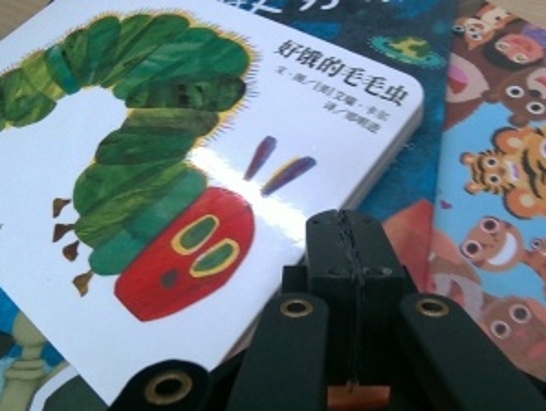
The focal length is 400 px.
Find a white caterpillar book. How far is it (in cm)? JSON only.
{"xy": [141, 142], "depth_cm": 12.4}
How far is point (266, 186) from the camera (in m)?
0.103
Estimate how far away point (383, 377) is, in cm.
7.8
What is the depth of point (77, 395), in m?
0.109
